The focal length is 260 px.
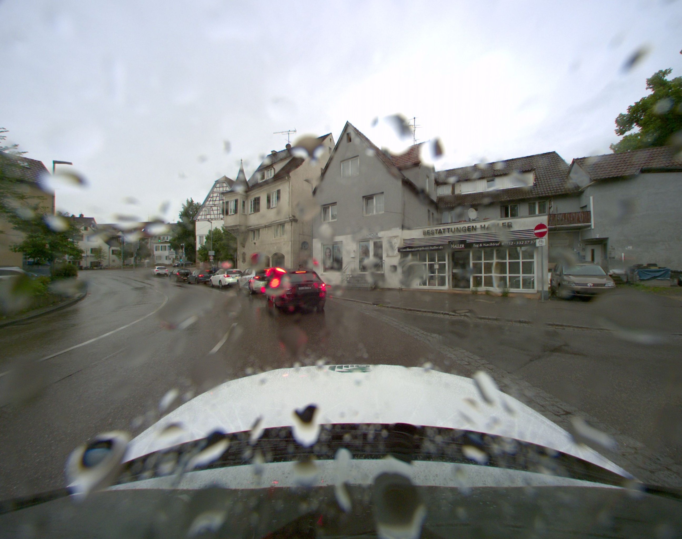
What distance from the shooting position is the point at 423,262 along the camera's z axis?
14.6 meters

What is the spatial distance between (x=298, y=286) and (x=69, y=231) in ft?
46.8

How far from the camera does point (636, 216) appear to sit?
55.7ft

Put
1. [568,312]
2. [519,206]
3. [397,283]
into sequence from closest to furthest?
[568,312], [397,283], [519,206]

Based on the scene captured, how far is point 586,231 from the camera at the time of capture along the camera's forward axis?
18.7m

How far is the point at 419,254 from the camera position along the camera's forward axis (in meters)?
14.7

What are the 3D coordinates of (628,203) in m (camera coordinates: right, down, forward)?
(19.03, -4.29, 17.15)

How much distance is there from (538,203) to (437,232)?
40.4ft

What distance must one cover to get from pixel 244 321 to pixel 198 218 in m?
54.8

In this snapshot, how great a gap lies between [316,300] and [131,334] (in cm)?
485

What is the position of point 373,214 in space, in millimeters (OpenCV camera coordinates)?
(1852, -3578, 17223)

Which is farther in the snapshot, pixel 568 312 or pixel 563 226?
pixel 563 226

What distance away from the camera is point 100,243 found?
64760 mm

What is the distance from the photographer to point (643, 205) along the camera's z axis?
55.2 ft

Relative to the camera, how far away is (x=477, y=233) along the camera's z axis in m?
13.3

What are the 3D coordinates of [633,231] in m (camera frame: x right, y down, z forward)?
(19.20, -2.38, 17.04)

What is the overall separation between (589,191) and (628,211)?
256 centimetres

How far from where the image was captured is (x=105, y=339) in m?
5.84

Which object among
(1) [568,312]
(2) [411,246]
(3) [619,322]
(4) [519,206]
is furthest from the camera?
(4) [519,206]

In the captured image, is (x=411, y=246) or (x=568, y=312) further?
(x=411, y=246)

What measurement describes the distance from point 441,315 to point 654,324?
5.49 m

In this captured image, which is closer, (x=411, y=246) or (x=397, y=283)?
(x=411, y=246)

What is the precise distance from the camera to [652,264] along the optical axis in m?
16.5
